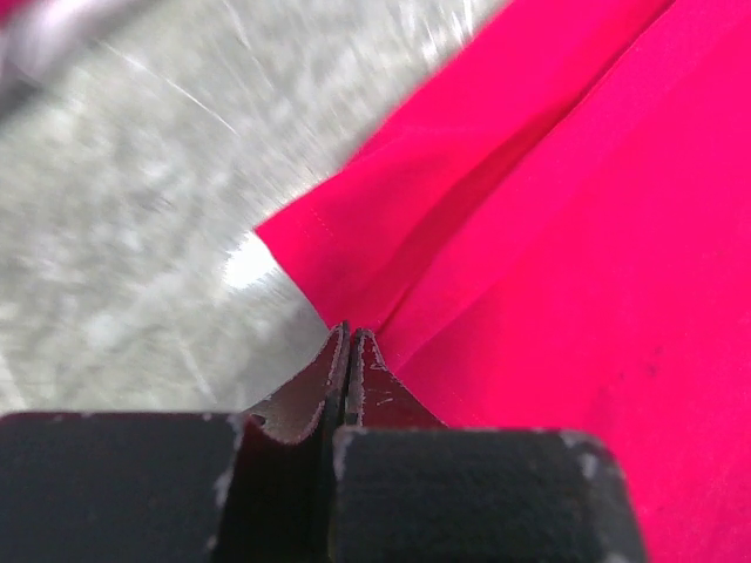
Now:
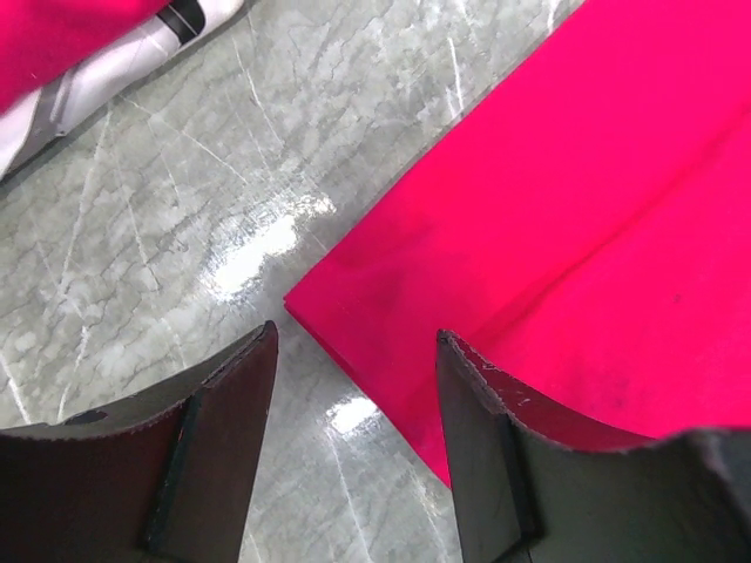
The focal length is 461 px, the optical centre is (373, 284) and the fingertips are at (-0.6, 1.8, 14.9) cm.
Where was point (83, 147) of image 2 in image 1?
[59, 98]
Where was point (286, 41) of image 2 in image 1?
out of view
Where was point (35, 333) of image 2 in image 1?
[17, 303]
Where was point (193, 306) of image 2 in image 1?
[183, 271]
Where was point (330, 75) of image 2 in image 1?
[323, 8]
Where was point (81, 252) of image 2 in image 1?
[63, 215]
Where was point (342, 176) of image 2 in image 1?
[341, 125]
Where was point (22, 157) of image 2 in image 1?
out of view
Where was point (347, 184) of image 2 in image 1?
[347, 134]
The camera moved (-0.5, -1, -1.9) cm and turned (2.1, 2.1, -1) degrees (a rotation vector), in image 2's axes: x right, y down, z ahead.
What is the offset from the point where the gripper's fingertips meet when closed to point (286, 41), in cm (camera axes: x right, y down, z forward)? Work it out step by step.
In image 1: out of view, so can't triangulate
Depth: about 20.2 cm
Right of the camera: about -3.9 cm
Down from the camera: about -10.8 cm
From the fingertips = (right, down, depth) - fingertips = (-3.9, -10.8, 20.2) - (-0.6, 1.8, 14.9) = (-3.3, -12.6, 5.3) cm
Between the fingers? no
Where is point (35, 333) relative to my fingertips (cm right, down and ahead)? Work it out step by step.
In image 1: (17, 303)
Lens distortion: small
Corrected for the turn = (17, 303) rotated by (-2.1, -2.1, 1) degrees = (-12, 314)
Disparity in x = -12 - 35 = -47 px
Pixels from centre = -12 - 373 = -385 px
Depth = (focal length * move right - pixels from centre * move ahead) / disparity = (461 * (-0.5) - (-385) * (-1.9)) / (-47) = (-230.5 - 731.5) / (-47) = -962 / (-47) = 20.5 cm
Right of the camera: about -15.3 cm
Down from the camera: about 2.2 cm
From the fingertips = (right, down, depth) - fingertips = (-15.3, 2.2, 20.5) - (-0.6, 1.8, 14.9) = (-14.7, 0.4, 5.6) cm
Between the fingers? no
